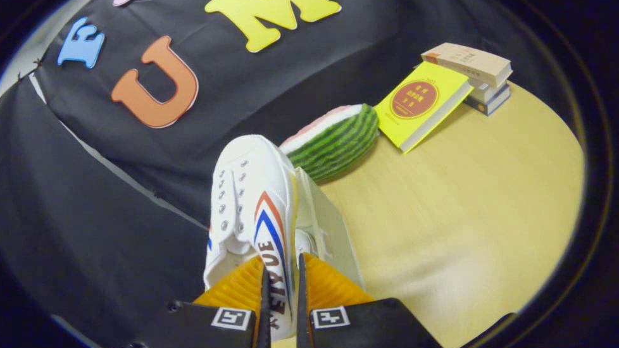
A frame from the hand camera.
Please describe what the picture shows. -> The picture shows a gripper at a white shoe, with a watermelon-like object and books on a pale wooden surface, and colourful letters on black fabric.
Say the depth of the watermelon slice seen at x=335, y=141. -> about 43.1 cm
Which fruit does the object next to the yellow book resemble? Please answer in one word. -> Watermelon
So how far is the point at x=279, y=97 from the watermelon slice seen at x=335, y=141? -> about 33.2 cm
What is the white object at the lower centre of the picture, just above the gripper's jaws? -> It is a white shoe with red and blue stripes.
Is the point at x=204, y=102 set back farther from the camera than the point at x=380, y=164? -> yes
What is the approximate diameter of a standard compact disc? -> A standard compact disc is approximately 12 centimetres in diameter.
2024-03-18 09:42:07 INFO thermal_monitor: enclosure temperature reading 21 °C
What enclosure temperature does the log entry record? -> The log entry records an enclosure temperature of 21 °C.
